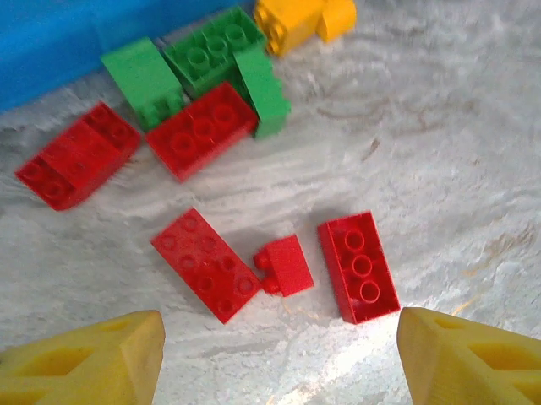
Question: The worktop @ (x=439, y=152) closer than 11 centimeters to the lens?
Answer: nope

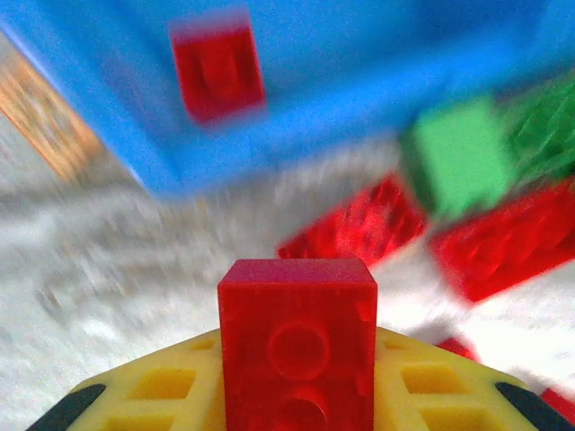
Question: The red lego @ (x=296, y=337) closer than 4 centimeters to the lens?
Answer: nope

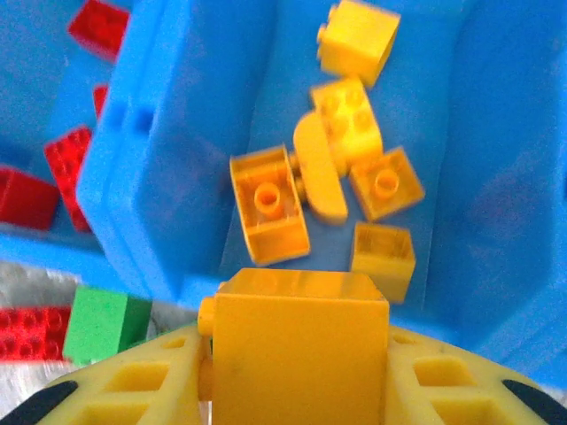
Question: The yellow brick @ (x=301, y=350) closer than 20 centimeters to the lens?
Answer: yep

